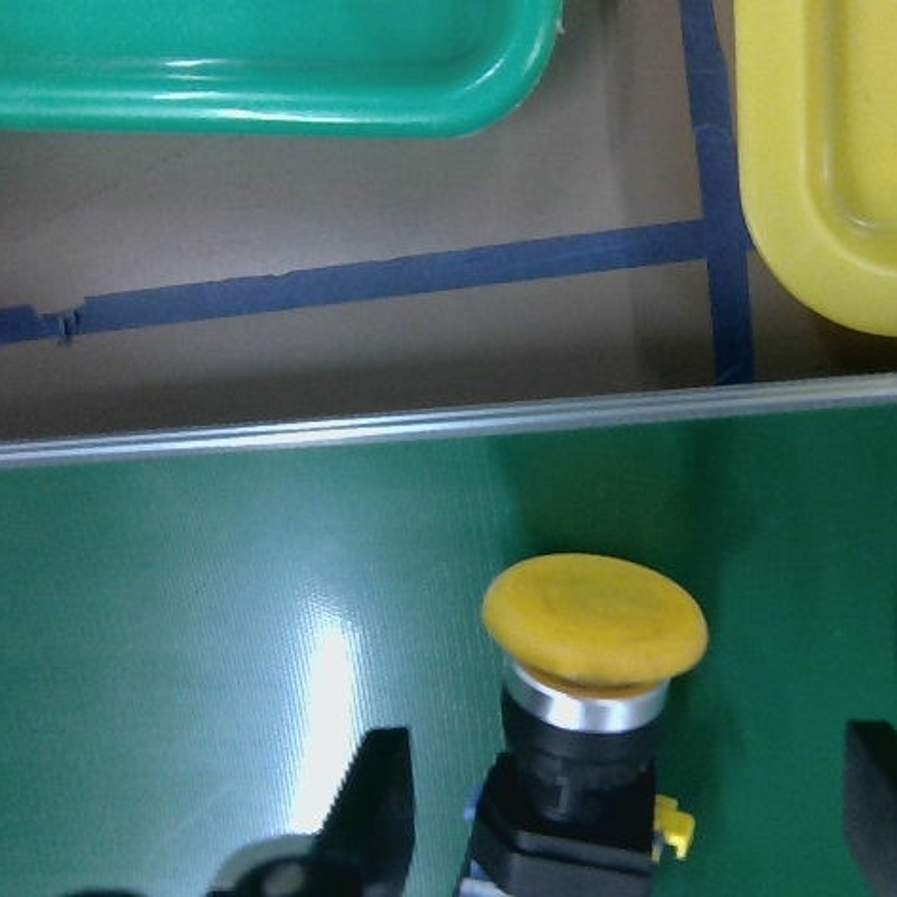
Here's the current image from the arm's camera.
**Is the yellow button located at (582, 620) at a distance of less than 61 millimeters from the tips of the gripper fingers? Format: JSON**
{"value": true}

